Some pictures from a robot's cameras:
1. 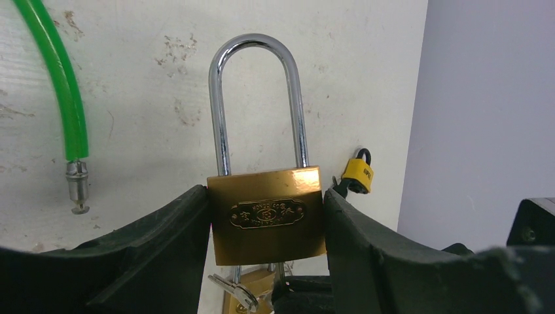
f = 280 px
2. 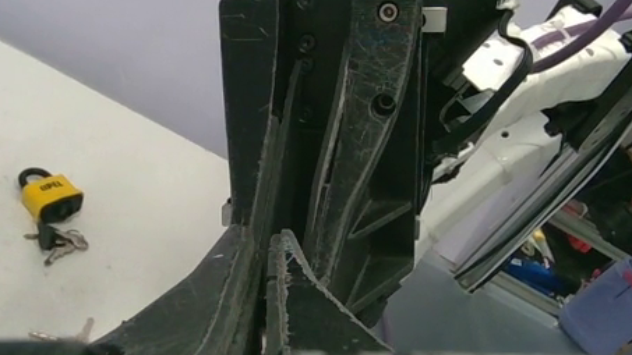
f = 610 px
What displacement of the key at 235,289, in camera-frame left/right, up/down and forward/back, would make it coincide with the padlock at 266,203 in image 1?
2.0 cm right / 5.9 cm up / 3.7 cm back
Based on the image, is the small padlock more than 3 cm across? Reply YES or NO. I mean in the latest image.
YES
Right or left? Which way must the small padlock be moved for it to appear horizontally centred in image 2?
Right
